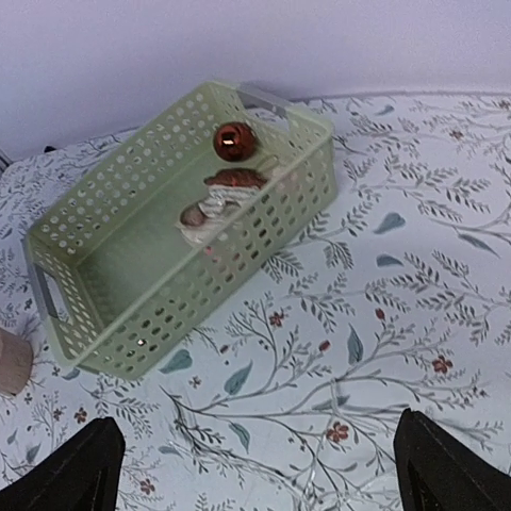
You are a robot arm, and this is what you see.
If air were blown at the basket at (124, 287) from the outside inward toward the photo's middle, which way would the basket at (124, 287) be pushed, right or left?
right
Held up at the same distance, which would hide a larger area of the wall behind it, the red ball or the basket at (124, 287)?
the basket
